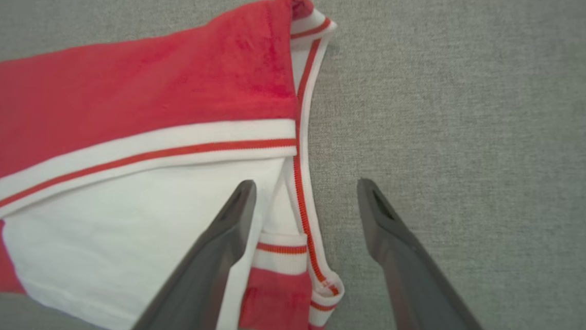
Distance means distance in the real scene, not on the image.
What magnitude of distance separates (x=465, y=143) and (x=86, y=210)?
0.187 m

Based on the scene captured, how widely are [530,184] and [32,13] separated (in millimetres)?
330

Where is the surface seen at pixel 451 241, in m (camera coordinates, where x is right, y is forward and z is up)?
(0.074, 0.117, -0.035)

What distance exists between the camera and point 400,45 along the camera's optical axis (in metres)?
0.132

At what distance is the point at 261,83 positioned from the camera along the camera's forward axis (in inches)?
4.38

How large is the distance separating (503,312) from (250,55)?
162mm

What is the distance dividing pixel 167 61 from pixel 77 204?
0.273 feet

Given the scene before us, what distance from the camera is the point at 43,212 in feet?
0.410

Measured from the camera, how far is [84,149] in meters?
0.126

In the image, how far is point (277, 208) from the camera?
0.116 m

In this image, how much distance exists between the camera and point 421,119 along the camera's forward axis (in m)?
0.125

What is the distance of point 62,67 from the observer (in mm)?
147

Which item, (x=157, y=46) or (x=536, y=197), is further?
(x=157, y=46)

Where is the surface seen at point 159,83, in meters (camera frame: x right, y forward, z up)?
(-0.064, 0.123, 0.040)

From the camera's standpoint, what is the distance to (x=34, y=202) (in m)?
0.125

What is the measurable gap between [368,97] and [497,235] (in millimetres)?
88

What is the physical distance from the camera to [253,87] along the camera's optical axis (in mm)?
112

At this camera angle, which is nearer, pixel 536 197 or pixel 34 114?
pixel 536 197

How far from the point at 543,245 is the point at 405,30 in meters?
0.123

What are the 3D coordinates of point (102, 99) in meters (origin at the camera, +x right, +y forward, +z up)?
(-0.100, 0.133, 0.034)
